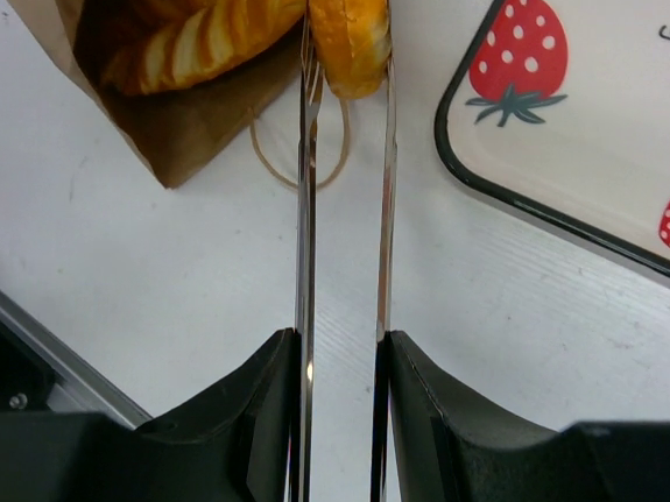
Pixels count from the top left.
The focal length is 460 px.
closest to cam between point column 628, row 501 and point column 78, row 294?
Answer: Point column 628, row 501
How far from the camera would you say point column 380, row 305 is?
Answer: 30.0 centimeters
What distance is point column 616, row 107 from the camera at?
Answer: 26.6 centimeters
What distance separates point column 505, row 183 from the camera?
Answer: 28.3 centimeters
How far from the camera would you say point column 166, row 170 is?
Answer: 36.5 centimeters
How far from the camera would you say point column 499, row 362 is?
Answer: 27.4 centimeters
